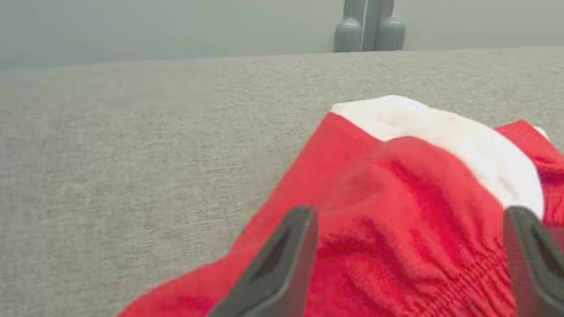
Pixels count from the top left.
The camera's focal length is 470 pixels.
### Where along the depth axis is the surface at (201, 116), counting from the camera, in millimetres?
300 mm

### closer to camera: the surface at (66, 279) or the surface at (372, 22)?
the surface at (66, 279)

### Could you estimate how much farther the surface at (11, 154) is from the camera than the surface at (69, 316), in millimetres?
75 mm

### Depth to the surface at (147, 208), please. Use millimetres.
241 mm

### Less than 100 mm from the camera: is that where the surface at (123, 178) is?
no

